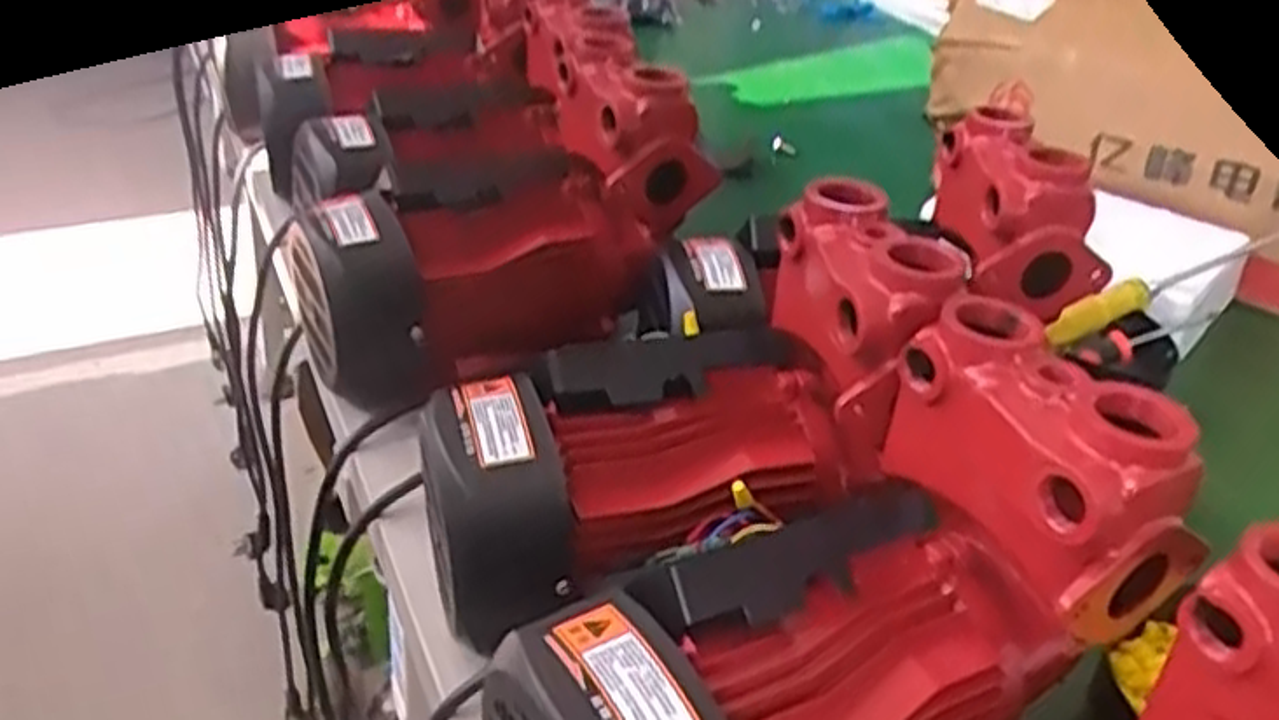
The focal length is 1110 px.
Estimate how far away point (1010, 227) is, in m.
0.614
